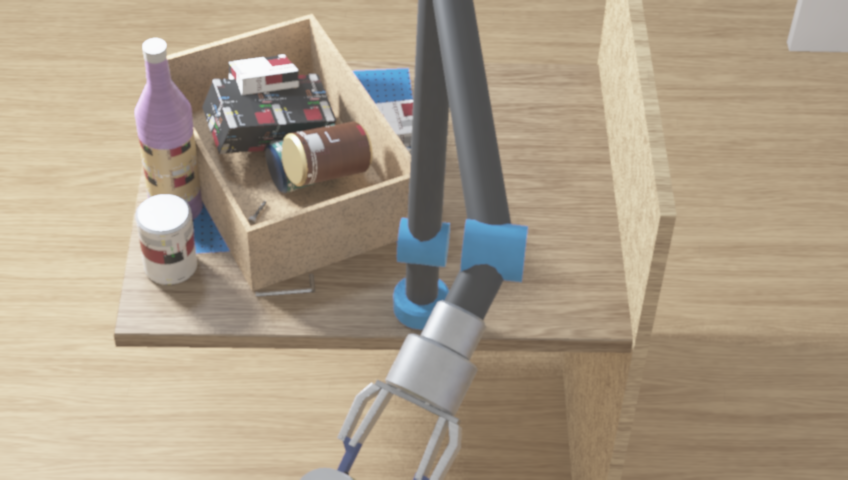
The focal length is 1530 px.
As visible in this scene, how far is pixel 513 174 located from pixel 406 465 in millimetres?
706

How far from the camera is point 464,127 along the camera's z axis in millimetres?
1587

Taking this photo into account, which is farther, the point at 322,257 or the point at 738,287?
the point at 738,287

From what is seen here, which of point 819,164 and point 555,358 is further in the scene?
point 819,164

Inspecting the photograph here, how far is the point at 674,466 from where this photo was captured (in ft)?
9.039

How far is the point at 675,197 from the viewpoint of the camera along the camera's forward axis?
3218mm

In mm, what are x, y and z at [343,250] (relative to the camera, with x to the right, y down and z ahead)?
(-113, 15, 2137)

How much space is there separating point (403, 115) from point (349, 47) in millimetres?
1243

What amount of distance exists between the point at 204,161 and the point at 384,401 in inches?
27.55

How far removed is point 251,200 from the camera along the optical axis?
222.0 cm

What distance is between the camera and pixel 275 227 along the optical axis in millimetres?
2038

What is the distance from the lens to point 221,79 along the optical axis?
2.216 metres

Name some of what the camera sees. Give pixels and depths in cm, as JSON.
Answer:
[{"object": "box", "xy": [264, 114], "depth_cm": 220.8}, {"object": "hex key", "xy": [290, 290], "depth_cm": 210.2}]

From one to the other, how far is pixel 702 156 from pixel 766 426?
715 mm

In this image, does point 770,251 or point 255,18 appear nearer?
point 770,251

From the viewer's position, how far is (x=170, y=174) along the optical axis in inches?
83.17

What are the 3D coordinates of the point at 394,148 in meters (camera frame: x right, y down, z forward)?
(-0.042, -0.129, 2.155)

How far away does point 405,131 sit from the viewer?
7.511ft
